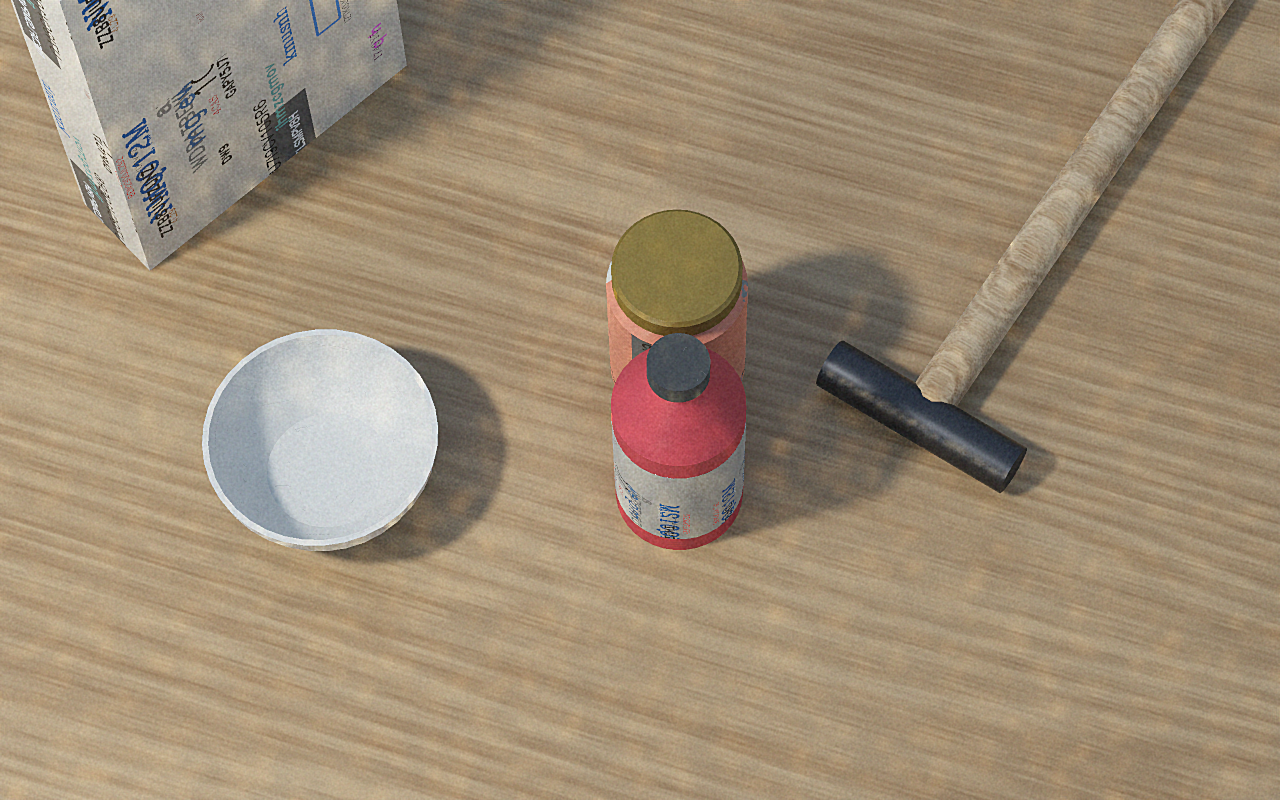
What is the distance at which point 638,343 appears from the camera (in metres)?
1.611

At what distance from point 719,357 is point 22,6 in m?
0.371

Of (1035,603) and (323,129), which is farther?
(323,129)

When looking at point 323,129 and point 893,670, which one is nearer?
point 893,670

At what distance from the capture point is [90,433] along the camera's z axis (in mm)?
1696

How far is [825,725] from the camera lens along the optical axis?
1625 mm

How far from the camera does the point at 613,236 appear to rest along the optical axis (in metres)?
1.738

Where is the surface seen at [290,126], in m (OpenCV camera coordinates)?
(-0.185, -0.144, 1.734)

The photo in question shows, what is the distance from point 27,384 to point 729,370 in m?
0.384

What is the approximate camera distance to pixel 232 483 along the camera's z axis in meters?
1.656

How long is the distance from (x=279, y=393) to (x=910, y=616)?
34.1cm

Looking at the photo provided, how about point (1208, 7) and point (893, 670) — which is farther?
point (1208, 7)

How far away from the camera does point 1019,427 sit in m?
1.690

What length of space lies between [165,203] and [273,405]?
0.119 m

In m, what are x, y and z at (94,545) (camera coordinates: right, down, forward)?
(-0.278, 0.074, 1.670)

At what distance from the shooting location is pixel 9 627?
5.422 feet

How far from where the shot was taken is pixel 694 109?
1769 mm
